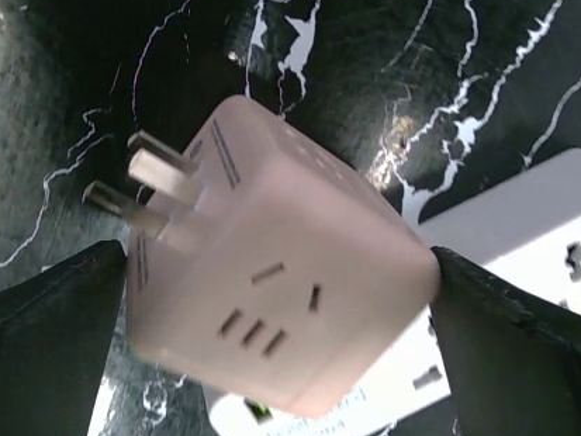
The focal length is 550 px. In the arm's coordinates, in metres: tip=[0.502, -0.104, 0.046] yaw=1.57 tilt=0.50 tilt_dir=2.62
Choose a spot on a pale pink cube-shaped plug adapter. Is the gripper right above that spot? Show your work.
Pale pink cube-shaped plug adapter: at (280, 310)
Where the gripper would land: (274, 259)
Gap right in the image: about -0.006 m
Gap up in the image: about 0.005 m, ignoring height (the point only appears below the landing spot because of the viewpoint)
Image right, in the arm's axes = (cos(yaw), sin(yaw)) = (cos(1.57), sin(1.57)) = (0.001, 1.000)
Image up, in the arm's axes = (-sin(yaw), cos(yaw)) = (-1.000, 0.001)
Move = gap right * image right + gap up * image up = -0.006 * (0.001, 1.000) + 0.005 * (-1.000, 0.001) = (-0.005, -0.006) m
Target = tip + move = (0.502, -0.104) + (-0.005, -0.006) = (0.497, -0.110) m
Length of the move = sqrt((-0.005)^2 + (-0.006)^2) = 0.008 m
Lined up (within 0.02 m)? 0.008 < 0.02, so yes
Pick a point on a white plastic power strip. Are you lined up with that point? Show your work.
White plastic power strip: at (570, 246)
Where the gripper would land: (274, 259)
Gap right in the image: about 0.098 m
Gap up in the image: about -0.009 m, ignoring height (the point only appears above the landing spot because of the viewpoint)
Image right, in the arm's axes = (cos(yaw), sin(yaw)) = (cos(1.57), sin(1.57)) = (0.001, 1.000)
Image up, in the arm's axes = (-sin(yaw), cos(yaw)) = (-1.000, 0.001)
Move = gap right * image right + gap up * image up = 0.098 * (0.001, 1.000) + (-0.009) * (-1.000, 0.001) = (0.009, 0.098) m
Target = tip + move = (0.502, -0.104) + (0.009, 0.098) = (0.511, -0.006) m
Length of the move = sqrt(0.009^2 + 0.098^2) = 0.098 m
Lined up (within 0.02 m)? 0.098 >= 0.02, so no
